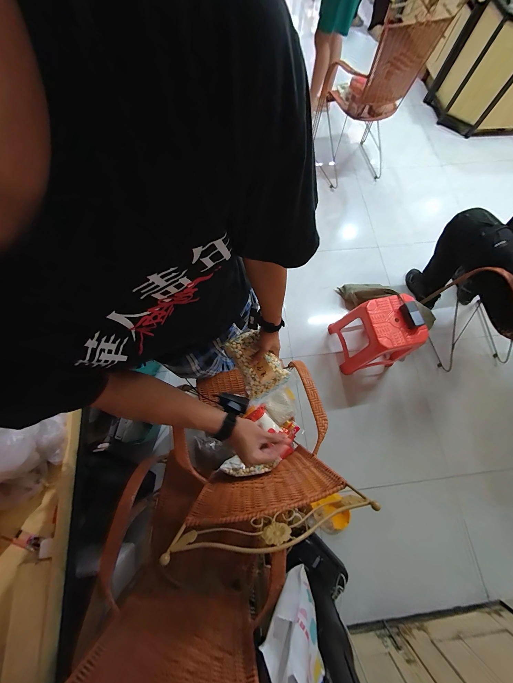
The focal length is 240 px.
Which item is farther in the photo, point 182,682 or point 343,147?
point 343,147

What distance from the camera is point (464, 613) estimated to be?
47.43 inches

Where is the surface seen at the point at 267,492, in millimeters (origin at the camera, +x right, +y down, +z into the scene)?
(29, 423, 669)

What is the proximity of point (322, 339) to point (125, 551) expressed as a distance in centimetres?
153.9

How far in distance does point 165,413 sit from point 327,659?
3.051 ft

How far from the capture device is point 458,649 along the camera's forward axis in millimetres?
1057

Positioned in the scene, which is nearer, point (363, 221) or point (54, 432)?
point (54, 432)

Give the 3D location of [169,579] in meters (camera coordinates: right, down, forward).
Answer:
(-0.314, 0.857, 0.859)

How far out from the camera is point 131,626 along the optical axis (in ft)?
2.140

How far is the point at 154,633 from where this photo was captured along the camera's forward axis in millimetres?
639

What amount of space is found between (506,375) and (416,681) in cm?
167.0

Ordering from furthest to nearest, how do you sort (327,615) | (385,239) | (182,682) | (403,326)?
(385,239), (403,326), (327,615), (182,682)

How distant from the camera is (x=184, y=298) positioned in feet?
1.090

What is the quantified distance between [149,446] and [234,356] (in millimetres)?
1060

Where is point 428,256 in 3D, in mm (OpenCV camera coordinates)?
(1279, -636, 1776)

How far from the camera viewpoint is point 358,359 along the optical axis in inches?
52.86

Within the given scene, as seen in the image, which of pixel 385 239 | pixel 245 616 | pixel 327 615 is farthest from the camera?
pixel 385 239

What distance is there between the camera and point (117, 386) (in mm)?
437

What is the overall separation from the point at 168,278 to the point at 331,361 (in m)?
1.482

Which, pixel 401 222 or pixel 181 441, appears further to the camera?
pixel 401 222

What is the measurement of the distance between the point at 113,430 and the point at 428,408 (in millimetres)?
1806

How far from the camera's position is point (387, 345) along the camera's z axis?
1163mm

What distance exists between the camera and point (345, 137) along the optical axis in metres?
2.145
